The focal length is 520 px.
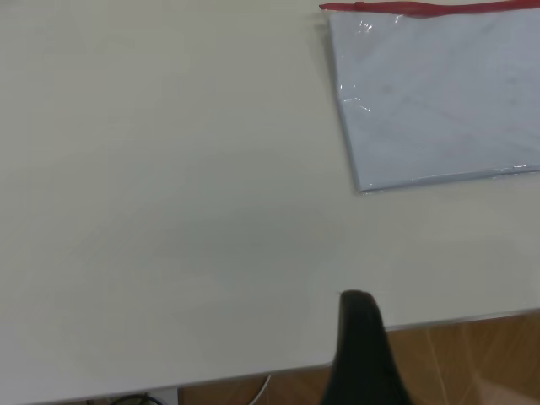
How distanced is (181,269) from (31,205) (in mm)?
163

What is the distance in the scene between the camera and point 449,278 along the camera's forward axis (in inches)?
18.83

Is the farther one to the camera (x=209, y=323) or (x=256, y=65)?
(x=256, y=65)

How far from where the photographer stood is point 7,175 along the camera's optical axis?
520 millimetres

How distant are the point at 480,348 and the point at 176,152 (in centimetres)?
93.7

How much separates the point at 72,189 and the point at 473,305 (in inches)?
15.53

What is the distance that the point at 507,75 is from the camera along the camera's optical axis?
1.895 feet

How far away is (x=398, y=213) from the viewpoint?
1.661 ft

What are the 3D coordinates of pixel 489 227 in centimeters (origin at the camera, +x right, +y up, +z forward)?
(20.6, -1.8, 50.2)

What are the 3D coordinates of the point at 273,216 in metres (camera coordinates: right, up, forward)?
(-0.002, -0.008, 0.503)

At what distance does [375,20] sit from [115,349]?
0.450 m

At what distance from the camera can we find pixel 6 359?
0.442 metres

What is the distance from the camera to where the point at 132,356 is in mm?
443

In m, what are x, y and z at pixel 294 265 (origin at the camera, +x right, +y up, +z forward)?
(0.017, -0.053, 0.481)

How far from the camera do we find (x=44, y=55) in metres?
0.589

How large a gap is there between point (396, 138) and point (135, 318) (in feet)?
1.028

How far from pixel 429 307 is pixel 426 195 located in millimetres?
115

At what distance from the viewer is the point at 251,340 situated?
0.450 metres

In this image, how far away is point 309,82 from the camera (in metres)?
0.577
